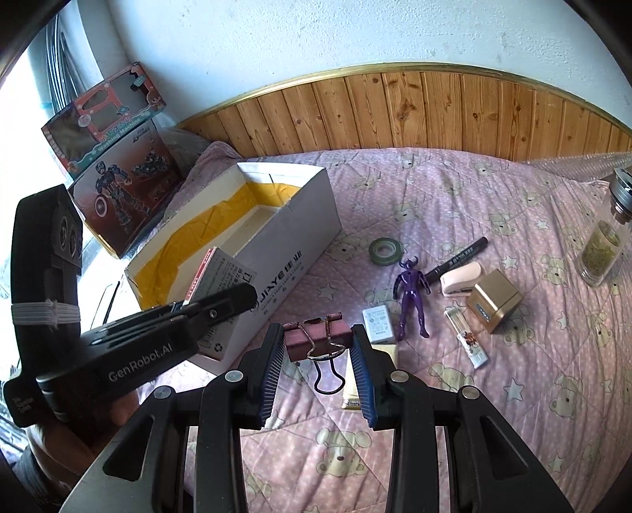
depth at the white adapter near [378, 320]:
267 mm
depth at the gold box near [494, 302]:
208 mm
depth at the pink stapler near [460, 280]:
252 mm
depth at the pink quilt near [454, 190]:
400 mm
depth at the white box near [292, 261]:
325 mm
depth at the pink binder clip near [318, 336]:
115 mm
